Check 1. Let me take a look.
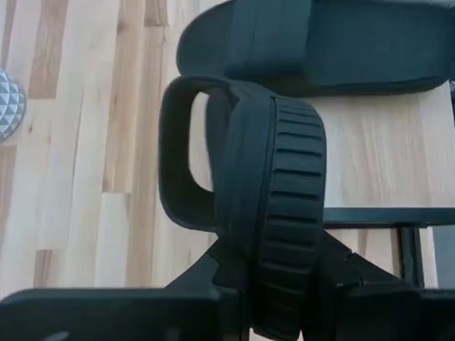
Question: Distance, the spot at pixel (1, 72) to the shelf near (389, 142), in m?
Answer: 0.516

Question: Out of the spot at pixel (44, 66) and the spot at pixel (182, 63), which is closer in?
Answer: spot at pixel (182, 63)

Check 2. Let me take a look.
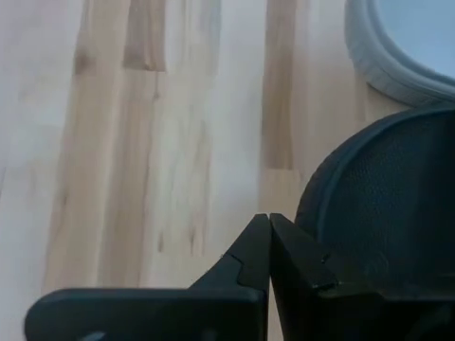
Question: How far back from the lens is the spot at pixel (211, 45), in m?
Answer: 0.293

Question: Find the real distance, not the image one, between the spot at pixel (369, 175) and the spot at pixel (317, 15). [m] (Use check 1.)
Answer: 0.143

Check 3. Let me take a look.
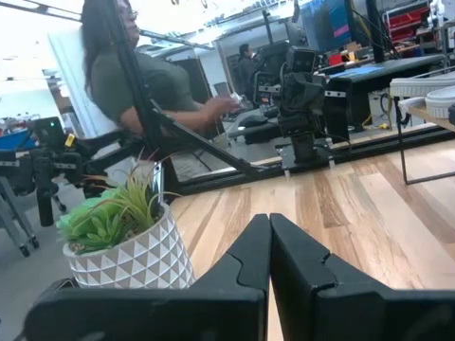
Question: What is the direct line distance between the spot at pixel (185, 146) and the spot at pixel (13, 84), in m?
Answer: 4.423

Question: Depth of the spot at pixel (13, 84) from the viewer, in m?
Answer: 4.146

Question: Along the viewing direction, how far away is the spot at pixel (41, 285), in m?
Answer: 2.452

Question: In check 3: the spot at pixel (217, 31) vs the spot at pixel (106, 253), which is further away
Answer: spot at pixel (217, 31)

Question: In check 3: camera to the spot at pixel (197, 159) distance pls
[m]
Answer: 0.935

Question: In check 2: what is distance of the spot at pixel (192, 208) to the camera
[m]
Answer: 0.269

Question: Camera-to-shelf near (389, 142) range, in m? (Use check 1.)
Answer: 0.267

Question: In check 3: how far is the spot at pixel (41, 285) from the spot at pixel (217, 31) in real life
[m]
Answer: 4.114

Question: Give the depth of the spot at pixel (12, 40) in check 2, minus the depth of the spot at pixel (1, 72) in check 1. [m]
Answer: -0.163

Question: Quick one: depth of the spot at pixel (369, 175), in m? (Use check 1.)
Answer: 0.264

